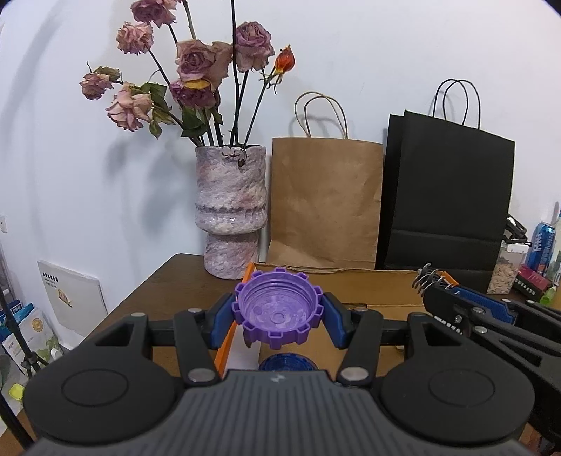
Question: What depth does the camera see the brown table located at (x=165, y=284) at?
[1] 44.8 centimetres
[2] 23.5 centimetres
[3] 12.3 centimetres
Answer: 1

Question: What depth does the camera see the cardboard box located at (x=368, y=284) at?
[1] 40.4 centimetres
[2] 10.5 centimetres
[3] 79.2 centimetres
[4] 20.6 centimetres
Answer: 1

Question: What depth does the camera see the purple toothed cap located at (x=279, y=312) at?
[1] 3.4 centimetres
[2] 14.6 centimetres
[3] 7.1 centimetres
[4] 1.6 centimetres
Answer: 2

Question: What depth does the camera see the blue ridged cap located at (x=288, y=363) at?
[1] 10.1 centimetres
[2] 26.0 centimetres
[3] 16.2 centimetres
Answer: 2

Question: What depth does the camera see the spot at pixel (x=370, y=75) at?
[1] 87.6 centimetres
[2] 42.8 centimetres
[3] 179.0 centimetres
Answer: 2

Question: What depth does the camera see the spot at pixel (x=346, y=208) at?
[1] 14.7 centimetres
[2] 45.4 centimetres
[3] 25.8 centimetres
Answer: 2

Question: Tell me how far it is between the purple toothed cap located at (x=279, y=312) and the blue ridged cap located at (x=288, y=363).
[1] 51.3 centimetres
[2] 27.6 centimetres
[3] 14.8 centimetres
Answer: 3

